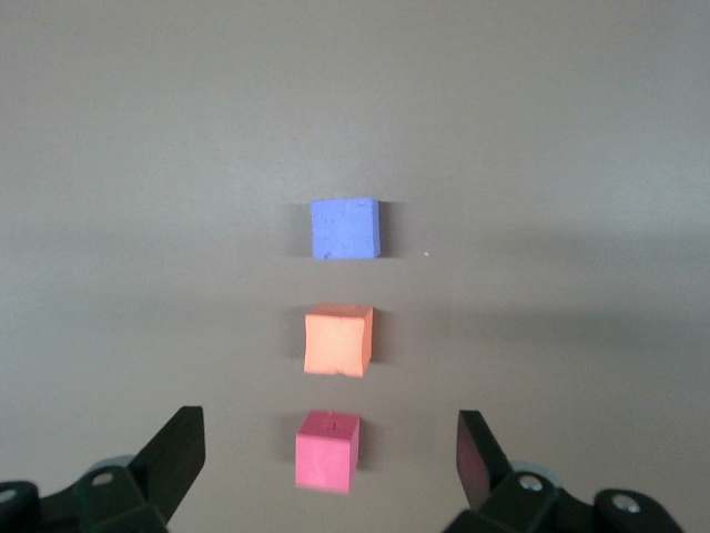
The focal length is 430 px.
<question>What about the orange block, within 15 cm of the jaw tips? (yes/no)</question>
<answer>No</answer>
